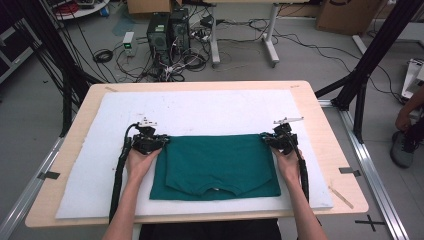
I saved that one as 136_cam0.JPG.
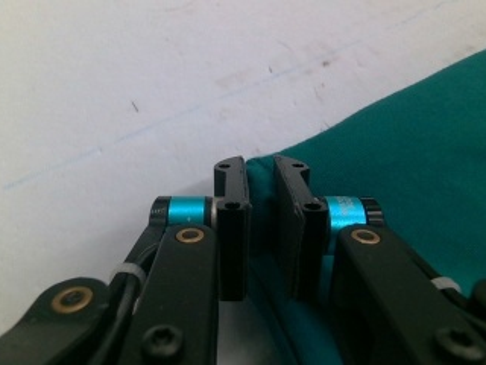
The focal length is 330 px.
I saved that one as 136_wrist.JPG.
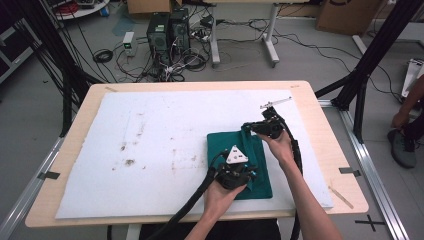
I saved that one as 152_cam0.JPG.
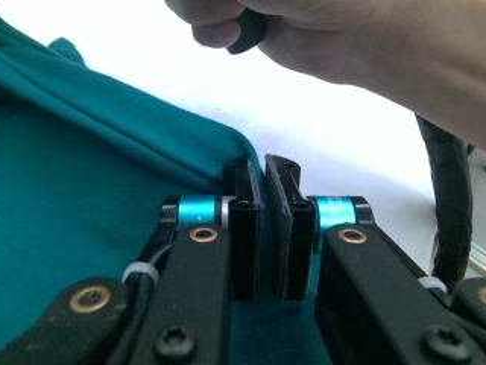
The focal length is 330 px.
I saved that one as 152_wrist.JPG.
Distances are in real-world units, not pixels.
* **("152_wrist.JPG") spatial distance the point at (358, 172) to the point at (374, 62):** 9.1 centimeters.
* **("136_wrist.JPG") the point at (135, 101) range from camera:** 13.3 centimeters.
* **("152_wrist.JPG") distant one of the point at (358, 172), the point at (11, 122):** The point at (358, 172).
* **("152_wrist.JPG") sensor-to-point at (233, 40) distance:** 15.2 centimeters.
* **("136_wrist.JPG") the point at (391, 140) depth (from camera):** 13.5 centimeters.
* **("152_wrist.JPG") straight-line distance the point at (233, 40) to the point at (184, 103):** 7.6 centimeters.
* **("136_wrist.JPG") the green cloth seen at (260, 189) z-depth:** 10.1 centimeters.
